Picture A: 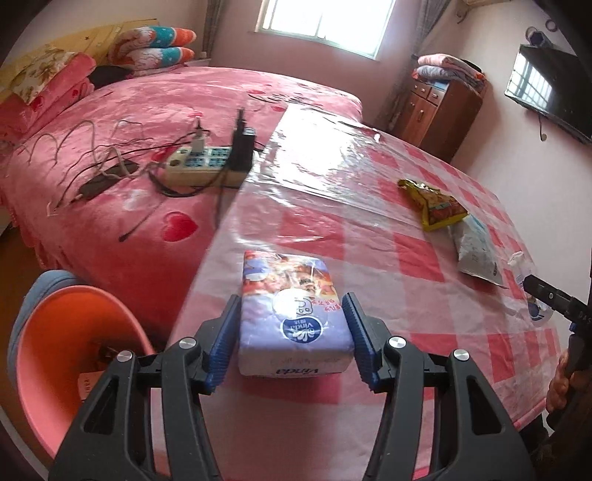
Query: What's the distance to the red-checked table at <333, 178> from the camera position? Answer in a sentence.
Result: It's roughly 267 mm from the lens.
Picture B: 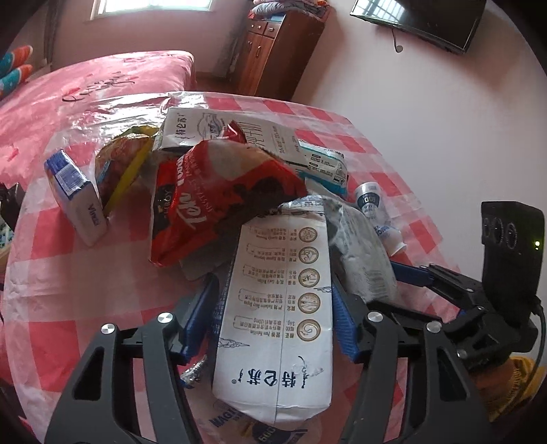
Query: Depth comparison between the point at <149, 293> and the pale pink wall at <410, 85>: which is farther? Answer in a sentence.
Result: The pale pink wall at <410, 85> is the farther one.
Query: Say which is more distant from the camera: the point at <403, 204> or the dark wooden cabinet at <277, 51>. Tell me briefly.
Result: The dark wooden cabinet at <277, 51>.
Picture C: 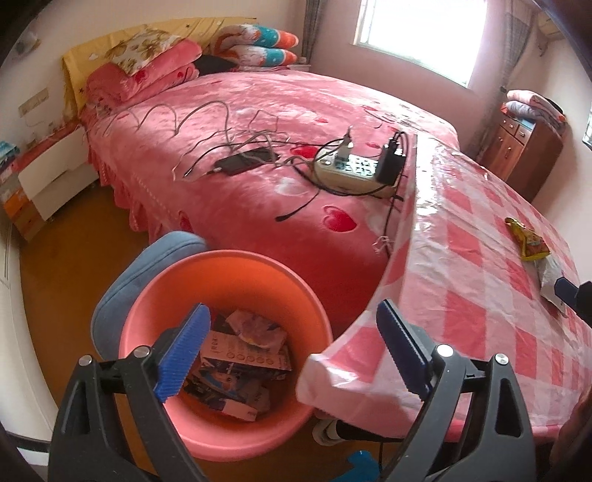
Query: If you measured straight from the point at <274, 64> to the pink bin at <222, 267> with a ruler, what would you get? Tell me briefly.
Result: Close to 2018 mm.
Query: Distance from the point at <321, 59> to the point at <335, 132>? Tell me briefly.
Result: Somewhere around 2556 mm.
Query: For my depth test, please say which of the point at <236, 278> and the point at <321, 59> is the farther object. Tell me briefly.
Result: The point at <321, 59>.
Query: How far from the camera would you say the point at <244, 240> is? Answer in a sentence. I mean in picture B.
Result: The camera is 112 mm from the point at <244, 240>.
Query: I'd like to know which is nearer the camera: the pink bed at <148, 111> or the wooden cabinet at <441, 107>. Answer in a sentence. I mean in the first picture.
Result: The pink bed is closer.
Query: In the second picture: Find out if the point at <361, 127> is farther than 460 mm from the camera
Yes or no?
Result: Yes
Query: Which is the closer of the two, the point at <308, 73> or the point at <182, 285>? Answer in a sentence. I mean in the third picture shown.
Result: The closer one is the point at <182, 285>.
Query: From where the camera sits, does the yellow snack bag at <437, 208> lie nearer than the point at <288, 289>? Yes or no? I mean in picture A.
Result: No
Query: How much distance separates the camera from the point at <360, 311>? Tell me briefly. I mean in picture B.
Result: Looks like 81 mm.
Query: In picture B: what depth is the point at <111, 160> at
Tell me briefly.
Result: Somewhere near 119 mm.
